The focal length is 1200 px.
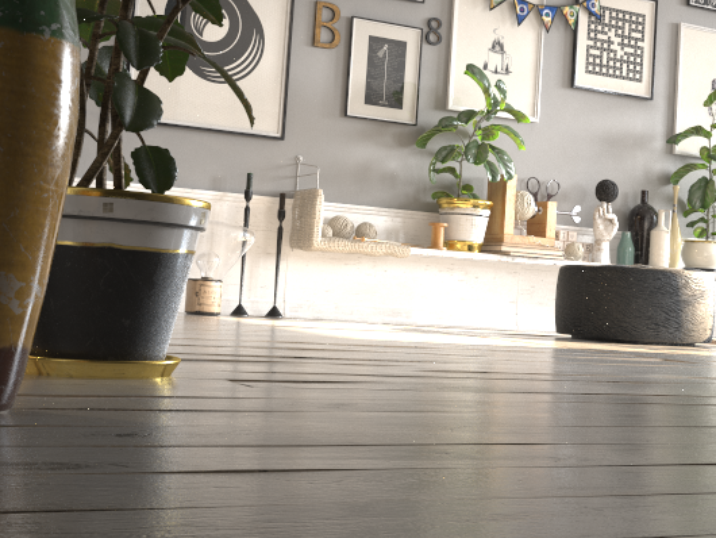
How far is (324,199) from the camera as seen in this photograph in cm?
614

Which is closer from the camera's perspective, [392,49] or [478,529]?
[478,529]

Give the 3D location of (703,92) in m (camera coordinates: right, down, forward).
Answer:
(2.11, -1.08, 7.14)

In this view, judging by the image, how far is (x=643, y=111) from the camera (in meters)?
6.98

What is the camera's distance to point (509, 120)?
6.59 metres

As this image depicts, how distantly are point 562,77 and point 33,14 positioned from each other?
5.69 meters

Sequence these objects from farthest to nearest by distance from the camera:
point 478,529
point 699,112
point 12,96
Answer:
point 699,112 → point 12,96 → point 478,529

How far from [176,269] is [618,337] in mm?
3514

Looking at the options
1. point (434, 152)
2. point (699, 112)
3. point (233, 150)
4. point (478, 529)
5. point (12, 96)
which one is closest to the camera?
point (478, 529)

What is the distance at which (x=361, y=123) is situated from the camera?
245 inches

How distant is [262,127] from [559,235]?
180 cm

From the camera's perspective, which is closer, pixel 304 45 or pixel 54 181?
pixel 54 181

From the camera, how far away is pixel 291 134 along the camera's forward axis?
19.9ft

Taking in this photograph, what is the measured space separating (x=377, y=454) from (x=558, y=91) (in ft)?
18.8

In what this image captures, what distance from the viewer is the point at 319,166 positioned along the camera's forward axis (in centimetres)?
613

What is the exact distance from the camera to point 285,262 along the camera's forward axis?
6.06 metres

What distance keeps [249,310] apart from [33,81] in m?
4.67

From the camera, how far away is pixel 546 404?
1894mm

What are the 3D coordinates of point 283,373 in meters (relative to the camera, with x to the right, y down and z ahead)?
(-0.14, 0.19, 2.24)

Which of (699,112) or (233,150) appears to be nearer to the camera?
(233,150)

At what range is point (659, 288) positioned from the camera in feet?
16.9

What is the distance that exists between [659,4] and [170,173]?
5673 mm

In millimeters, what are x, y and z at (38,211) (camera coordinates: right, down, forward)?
(-351, -64, 1342)
